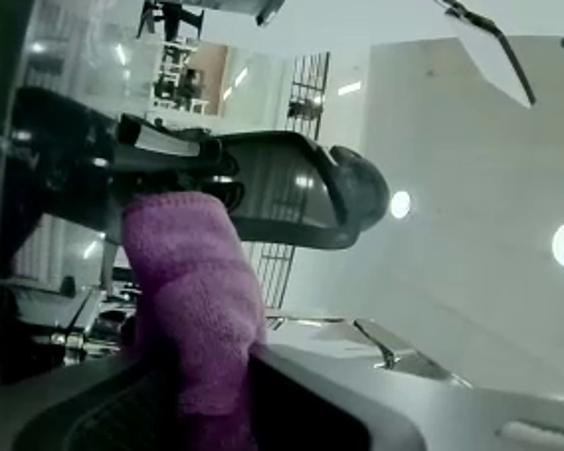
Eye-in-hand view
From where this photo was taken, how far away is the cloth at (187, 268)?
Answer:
9 cm
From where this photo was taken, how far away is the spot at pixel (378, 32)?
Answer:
265 cm
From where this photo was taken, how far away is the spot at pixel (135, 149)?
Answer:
59 cm
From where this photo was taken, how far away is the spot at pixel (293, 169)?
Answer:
79 cm
